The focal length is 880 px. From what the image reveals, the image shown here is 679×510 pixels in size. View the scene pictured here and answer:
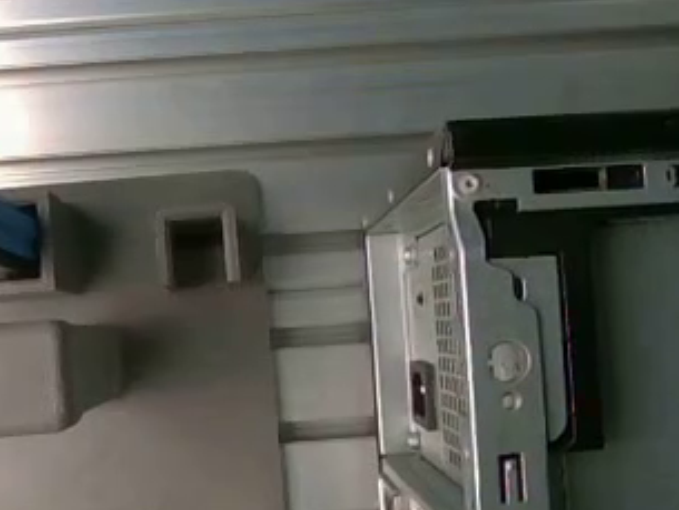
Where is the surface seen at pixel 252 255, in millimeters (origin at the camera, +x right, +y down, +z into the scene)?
(-37, 0, 368)

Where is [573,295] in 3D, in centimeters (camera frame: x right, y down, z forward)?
(5.4, 1.0, 21.0)

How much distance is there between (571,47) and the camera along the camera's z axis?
393mm

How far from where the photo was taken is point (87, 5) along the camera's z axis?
1.235 ft

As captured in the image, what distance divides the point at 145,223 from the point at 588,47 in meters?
0.206

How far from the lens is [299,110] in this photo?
0.381 m

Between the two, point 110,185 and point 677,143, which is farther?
point 110,185

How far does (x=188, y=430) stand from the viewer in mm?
360

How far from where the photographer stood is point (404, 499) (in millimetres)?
309

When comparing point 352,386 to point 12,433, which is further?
point 352,386

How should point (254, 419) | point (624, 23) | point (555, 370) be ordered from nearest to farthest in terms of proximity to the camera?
point (555, 370) → point (254, 419) → point (624, 23)

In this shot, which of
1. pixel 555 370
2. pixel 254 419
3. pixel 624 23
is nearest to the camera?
pixel 555 370

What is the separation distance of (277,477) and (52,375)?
16.1cm

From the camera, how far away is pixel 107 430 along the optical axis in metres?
0.356

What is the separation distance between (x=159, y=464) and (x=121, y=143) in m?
0.136

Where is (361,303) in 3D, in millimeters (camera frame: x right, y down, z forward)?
(9, 21, 376)

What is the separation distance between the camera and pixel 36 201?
0.325 meters

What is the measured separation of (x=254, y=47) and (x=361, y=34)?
47 millimetres

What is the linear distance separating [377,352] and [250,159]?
0.098 meters

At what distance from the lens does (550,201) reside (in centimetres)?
21.3

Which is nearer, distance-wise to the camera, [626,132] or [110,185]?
[626,132]

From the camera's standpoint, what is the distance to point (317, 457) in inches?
14.54
